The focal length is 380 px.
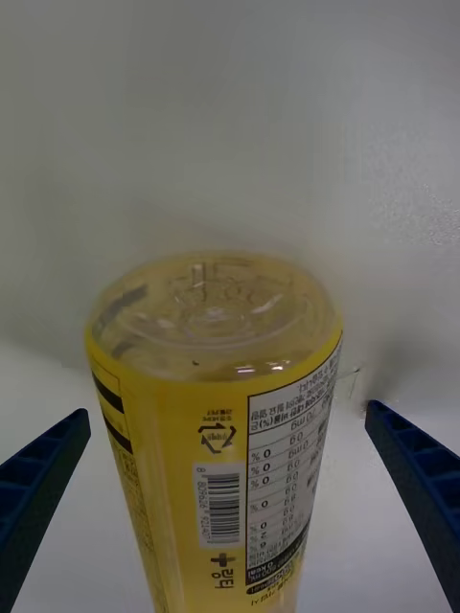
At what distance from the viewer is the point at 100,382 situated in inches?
3.21

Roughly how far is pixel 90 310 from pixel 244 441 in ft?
0.31

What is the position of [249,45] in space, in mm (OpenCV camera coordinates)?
(6, -65, 92)

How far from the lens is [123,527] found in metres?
0.23

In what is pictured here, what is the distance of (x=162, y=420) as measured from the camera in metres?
0.07

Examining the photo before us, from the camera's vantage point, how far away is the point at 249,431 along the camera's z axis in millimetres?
73

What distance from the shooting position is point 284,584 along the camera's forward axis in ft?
0.38

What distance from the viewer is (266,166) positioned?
105 millimetres

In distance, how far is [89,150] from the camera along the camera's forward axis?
0.12 meters

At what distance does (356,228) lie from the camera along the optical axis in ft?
0.35

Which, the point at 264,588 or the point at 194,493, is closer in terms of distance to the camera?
the point at 194,493

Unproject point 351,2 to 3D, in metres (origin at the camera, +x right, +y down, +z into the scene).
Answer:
(0.028, -0.069, 0.083)

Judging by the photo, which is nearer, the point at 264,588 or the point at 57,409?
the point at 264,588

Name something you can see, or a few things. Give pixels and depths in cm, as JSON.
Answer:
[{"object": "yellow-labelled bottle", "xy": [216, 421], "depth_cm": 7.1}]

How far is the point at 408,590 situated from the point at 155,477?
0.612 ft

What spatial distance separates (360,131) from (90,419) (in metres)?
0.16

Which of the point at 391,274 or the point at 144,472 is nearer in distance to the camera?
the point at 144,472

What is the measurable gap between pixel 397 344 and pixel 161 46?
11.1 cm
